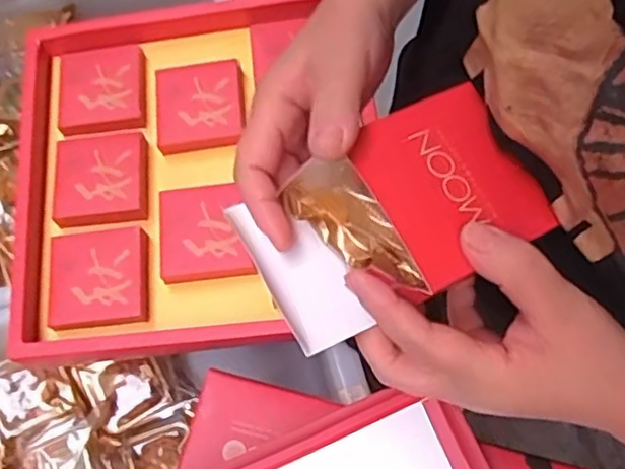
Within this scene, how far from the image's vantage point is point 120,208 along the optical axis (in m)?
0.623

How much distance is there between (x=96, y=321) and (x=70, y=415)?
6.69 inches

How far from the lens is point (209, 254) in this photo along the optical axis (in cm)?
59.3

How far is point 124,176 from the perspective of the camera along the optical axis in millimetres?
628

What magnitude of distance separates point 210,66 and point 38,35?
190 millimetres

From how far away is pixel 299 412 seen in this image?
1.733ft

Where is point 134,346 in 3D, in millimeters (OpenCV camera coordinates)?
(-153, 96, 562)

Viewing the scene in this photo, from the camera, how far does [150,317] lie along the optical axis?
59.6 centimetres

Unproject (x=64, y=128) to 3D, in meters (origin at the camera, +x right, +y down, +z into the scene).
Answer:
(-0.249, -0.107, 0.657)

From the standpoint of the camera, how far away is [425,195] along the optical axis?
0.987ft

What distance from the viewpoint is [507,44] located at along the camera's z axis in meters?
0.273

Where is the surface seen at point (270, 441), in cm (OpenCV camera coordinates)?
(-3.4, 16.4, 52.0)

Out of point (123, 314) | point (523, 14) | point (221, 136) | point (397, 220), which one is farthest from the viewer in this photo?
point (221, 136)

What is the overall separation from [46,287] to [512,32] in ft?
1.571

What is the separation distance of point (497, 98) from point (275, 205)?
11.3 cm

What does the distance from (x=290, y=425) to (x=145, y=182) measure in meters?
0.269

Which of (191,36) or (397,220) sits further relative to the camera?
(191,36)

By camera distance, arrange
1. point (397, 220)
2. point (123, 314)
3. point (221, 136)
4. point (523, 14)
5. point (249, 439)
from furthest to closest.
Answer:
point (221, 136) > point (123, 314) > point (249, 439) > point (397, 220) > point (523, 14)

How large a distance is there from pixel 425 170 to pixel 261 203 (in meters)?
0.079

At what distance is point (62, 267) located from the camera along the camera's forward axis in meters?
0.602

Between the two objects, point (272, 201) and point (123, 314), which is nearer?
point (272, 201)

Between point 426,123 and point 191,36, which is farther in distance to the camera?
point 191,36

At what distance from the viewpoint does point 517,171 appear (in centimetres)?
30.6
